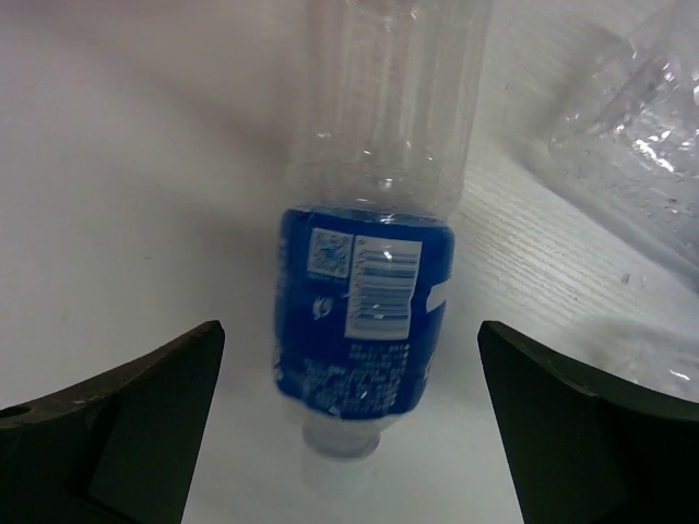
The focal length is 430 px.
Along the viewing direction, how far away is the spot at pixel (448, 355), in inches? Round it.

Depth: 8in.

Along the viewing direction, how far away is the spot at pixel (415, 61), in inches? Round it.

Depth: 7in.

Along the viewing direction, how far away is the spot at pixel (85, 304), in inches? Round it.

Depth: 9in.

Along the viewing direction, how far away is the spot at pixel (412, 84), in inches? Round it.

Depth: 7in.

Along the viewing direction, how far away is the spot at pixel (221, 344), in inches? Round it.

Depth: 6in.

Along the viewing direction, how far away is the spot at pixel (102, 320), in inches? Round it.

Depth: 9in.

